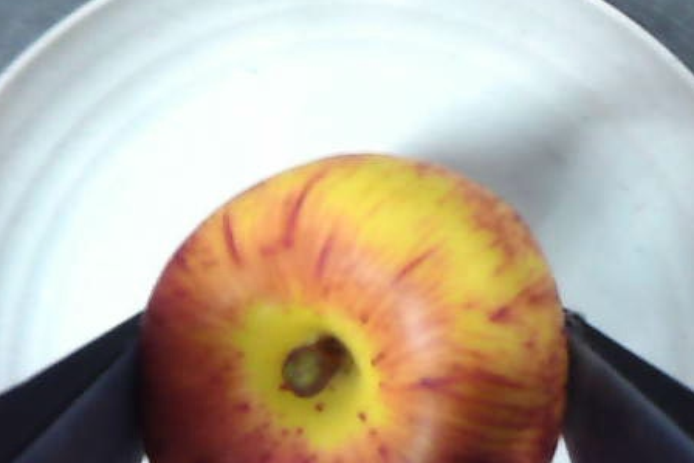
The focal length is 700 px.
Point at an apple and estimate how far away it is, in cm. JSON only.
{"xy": [353, 341], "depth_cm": 9.5}
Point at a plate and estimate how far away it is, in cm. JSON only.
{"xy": [261, 54], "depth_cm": 17.7}
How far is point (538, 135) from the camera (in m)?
0.176
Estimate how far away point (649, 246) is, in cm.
16.7
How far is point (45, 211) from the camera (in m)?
0.170
